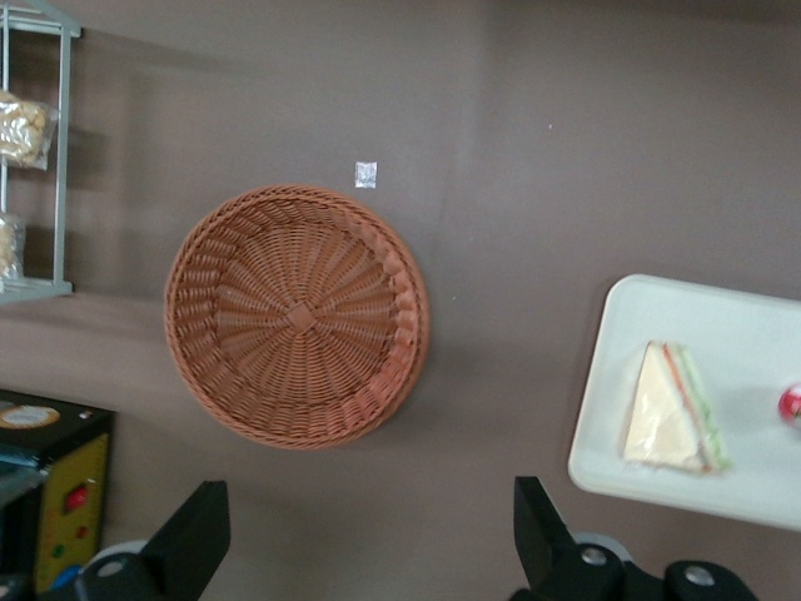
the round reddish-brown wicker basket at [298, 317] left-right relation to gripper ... Left.
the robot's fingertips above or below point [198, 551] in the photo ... Above.
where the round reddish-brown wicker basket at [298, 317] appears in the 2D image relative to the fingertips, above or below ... Above.
